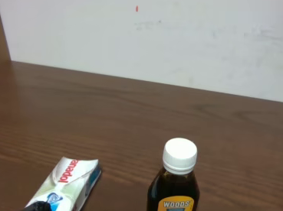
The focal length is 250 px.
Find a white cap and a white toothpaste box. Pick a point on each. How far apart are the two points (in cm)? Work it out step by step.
White cap: at (180, 154), depth ≈ 21.4 cm
White toothpaste box: at (68, 197), depth ≈ 26.2 cm
Offset in the image plane ≈ 12.6 cm
Depth offset = 26.2 − 21.4 = 4.8 cm
Total distance = √(offset in the image plane² + depth offset²) = √(12.6² + 4.8²) = 13.5 cm
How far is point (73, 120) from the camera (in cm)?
44.5
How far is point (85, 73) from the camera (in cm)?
63.8
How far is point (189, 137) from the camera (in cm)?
42.9
